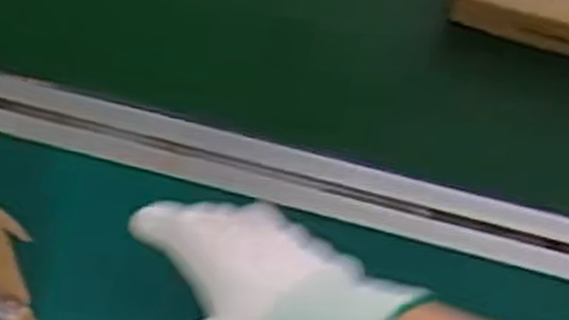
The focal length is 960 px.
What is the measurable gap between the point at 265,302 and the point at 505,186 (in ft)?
1.247

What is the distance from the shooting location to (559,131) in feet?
2.360

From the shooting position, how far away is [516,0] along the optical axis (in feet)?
2.202

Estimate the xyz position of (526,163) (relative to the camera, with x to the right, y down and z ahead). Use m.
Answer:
(0.188, 0.003, 0.740)

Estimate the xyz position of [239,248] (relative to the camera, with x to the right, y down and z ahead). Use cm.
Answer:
(-2.1, 4.2, 46.1)

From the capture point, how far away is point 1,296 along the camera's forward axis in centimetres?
56.8

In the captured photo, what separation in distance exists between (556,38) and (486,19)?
1.99 inches

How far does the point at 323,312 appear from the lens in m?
0.418

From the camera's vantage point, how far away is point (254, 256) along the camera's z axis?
45.3 cm

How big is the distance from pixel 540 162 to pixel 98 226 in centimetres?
35.0

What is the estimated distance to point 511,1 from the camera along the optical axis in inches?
26.49

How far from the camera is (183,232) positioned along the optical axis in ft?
1.602

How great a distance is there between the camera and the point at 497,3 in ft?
2.209

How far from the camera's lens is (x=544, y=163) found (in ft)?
2.420

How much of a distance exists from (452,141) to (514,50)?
94mm

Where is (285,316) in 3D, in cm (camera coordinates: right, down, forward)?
(0.1, 7.0, 42.7)
